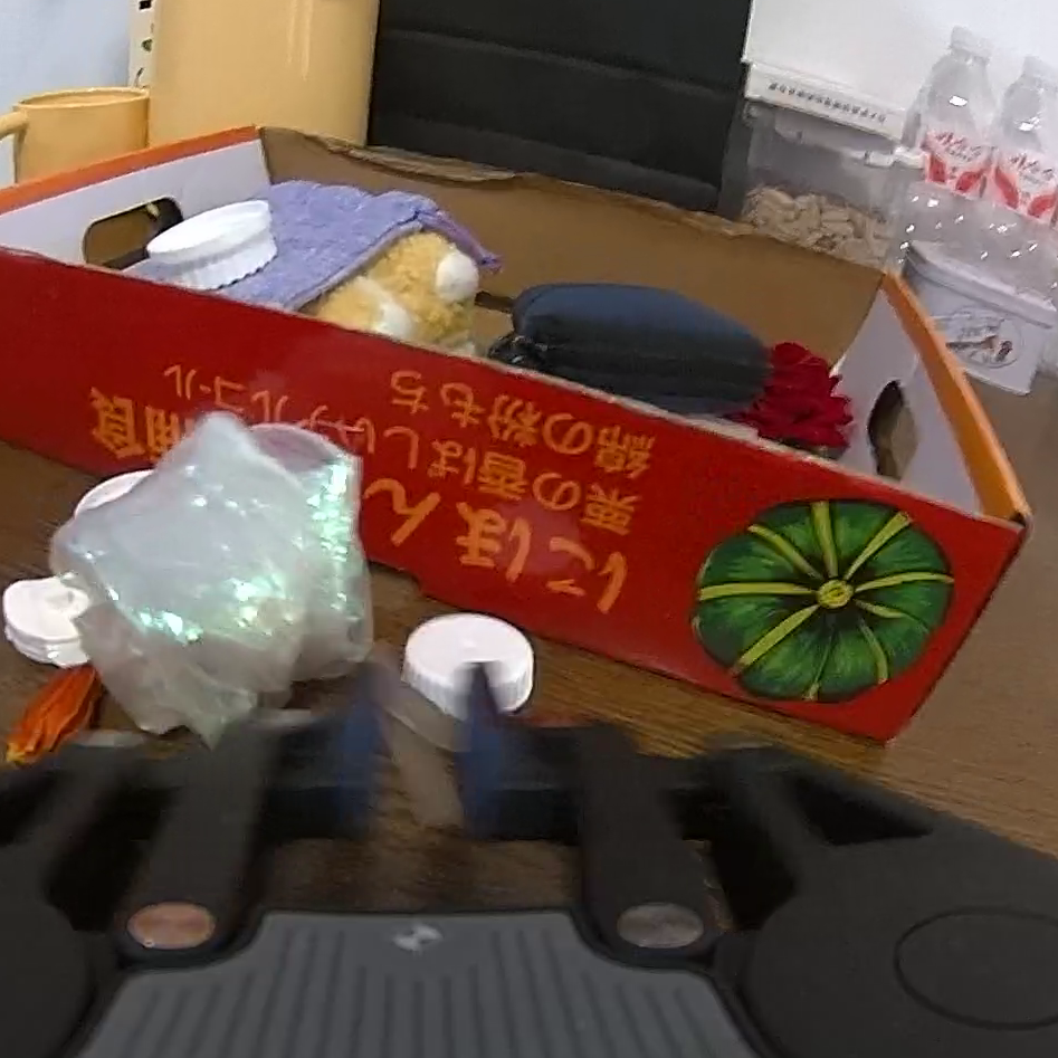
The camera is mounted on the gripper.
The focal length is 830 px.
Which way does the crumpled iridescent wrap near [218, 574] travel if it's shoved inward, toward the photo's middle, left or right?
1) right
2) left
1)
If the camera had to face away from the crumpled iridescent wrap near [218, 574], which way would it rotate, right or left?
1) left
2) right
2)
